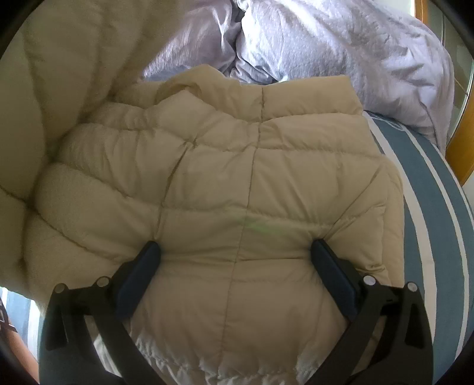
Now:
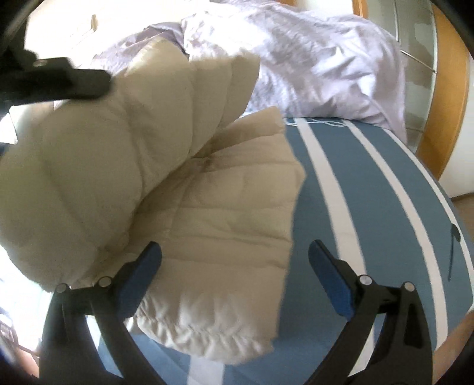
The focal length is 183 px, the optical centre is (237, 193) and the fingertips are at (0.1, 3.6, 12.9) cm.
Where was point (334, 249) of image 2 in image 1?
[420, 276]
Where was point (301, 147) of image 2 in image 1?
[378, 147]
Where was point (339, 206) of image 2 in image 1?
[421, 227]
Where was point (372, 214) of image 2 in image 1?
[441, 240]
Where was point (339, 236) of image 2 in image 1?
[423, 261]
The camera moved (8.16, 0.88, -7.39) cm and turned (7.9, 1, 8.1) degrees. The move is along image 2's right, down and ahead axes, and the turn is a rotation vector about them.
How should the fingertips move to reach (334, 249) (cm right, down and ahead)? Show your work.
Same point in image 1: (420, 276)
Lens distortion: too large to triangulate
Estimated depth ≈ 15.2 cm
Right of the camera ≈ 9.3 cm
Down from the camera ≈ 5.4 cm
Offset = (right, down, depth) − fingertips = (9.3, 5.4, 15.2) − (0.1, 3.6, 12.9) = (9.2, 1.8, 2.3) cm
Would the fingertips close on that exact spot? no
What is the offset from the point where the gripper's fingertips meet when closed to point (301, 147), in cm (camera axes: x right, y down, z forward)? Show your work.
Same point in image 1: (378, 147)
Lens distortion: too large to triangulate
Estimated depth ≈ 28.9 cm
Right of the camera ≈ 10.9 cm
Down from the camera ≈ -7.7 cm
Offset = (right, down, depth) − fingertips = (10.9, -7.7, 28.9) − (0.1, 3.6, 12.9) = (10.8, -11.3, 16.0) cm
Would the fingertips close on that exact spot? no
